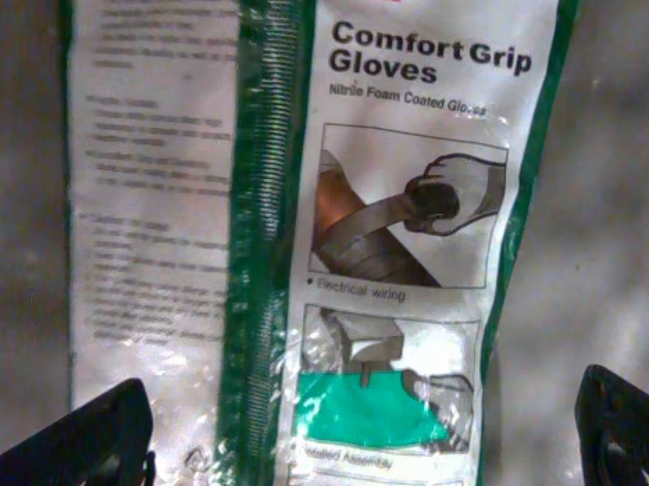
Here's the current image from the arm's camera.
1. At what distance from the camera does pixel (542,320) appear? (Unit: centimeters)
13.2 centimeters
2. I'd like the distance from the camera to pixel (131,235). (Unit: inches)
5.3 inches
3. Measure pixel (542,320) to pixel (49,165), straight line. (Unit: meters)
0.155 meters
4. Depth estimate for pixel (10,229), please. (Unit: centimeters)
14.4 centimeters
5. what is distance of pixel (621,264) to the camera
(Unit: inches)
4.9 inches
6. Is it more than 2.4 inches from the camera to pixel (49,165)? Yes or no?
yes
